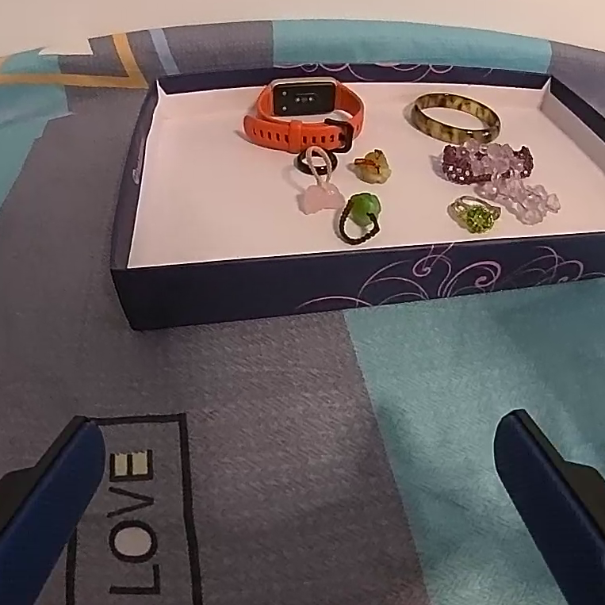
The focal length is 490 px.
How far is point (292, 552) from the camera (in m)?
0.124
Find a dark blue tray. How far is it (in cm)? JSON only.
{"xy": [373, 290], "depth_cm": 18.4}
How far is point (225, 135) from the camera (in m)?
0.283
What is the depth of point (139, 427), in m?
0.151
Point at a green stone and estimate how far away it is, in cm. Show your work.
Pixel: (474, 216)
Edges: (448, 205), (495, 224)
Span in the image = √((495 - 448)² + (224 - 205)²) = 51 px
Real span ≈ 2.5 cm
Depth = focal length × real span / span in the image = 490 × 2.5 / 51 = 24.0 cm
